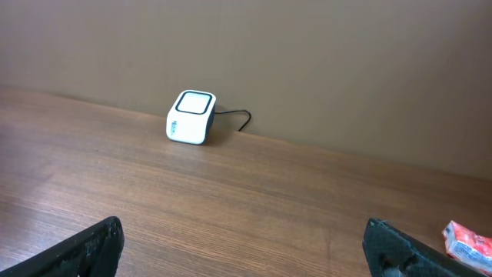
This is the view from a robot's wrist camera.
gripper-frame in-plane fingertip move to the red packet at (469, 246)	right 295 mm; down 193 mm
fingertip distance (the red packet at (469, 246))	390 mm
